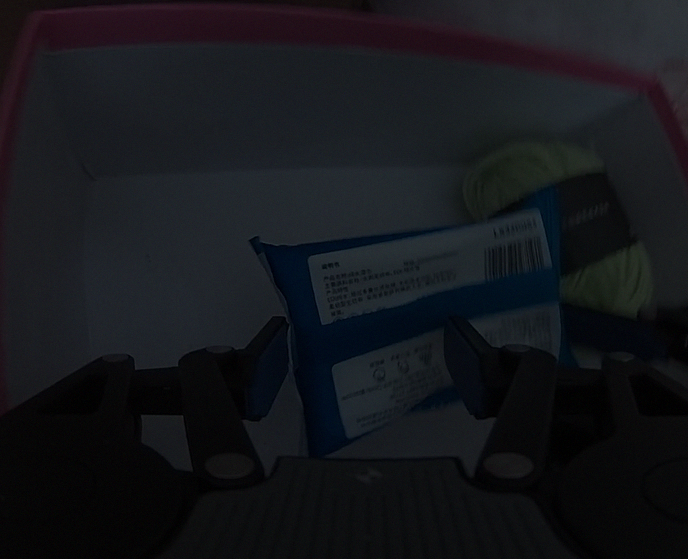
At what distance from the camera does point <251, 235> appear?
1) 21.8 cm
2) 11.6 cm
1) 21.8 cm
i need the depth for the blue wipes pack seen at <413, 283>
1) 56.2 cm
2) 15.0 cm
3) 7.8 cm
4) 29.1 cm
2) 15.0 cm
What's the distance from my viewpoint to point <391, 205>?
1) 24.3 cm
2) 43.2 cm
1) 24.3 cm
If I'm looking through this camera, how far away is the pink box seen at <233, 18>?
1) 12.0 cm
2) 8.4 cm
1) 12.0 cm
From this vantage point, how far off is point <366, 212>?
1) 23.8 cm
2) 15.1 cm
1) 23.8 cm
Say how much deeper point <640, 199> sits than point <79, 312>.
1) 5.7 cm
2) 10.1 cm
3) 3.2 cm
3) 3.2 cm
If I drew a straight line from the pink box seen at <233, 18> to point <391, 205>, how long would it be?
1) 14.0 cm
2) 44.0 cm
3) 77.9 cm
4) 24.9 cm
1) 14.0 cm
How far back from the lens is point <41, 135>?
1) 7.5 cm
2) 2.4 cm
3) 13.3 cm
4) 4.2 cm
3) 13.3 cm
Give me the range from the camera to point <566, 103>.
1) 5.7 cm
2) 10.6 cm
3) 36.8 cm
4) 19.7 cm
4) 19.7 cm
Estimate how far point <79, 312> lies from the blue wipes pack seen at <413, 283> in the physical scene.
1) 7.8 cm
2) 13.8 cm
2) 13.8 cm
